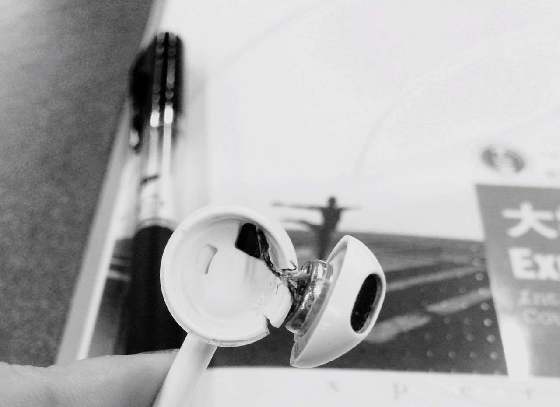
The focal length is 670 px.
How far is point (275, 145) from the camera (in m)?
0.151
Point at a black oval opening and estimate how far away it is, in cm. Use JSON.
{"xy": [364, 302], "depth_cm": 8.8}
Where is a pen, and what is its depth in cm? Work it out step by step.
Pixel: (152, 194)
Edges: (145, 350), (161, 32)
Span in pixels = √((161 − 145)² + (350 − 32)²) = 318 px
True span ≈ 6.7 cm
Distance = focal length × true span / span in pixels = 670 × 6.7 / 318 = 14.1 cm
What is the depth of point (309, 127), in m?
0.153
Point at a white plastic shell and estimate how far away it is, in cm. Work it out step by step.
Pixel: (225, 276)
Edges: (208, 207), (242, 344)
Span in pixels = √((242 − 208)² + (344 − 207)²) = 141 px
True span ≈ 1.9 cm
Distance = focal length × true span / span in pixels = 670 × 1.9 / 141 = 9.0 cm
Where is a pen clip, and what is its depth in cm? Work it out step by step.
Pixel: (155, 86)
Edges: (138, 151), (169, 32)
Span in pixels = √((169 − 138)² + (151 − 32)²) = 123 px
True span ≈ 3.0 cm
Distance = focal length × true span / span in pixels = 670 × 3.0 / 123 = 16.3 cm
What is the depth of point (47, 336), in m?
0.141
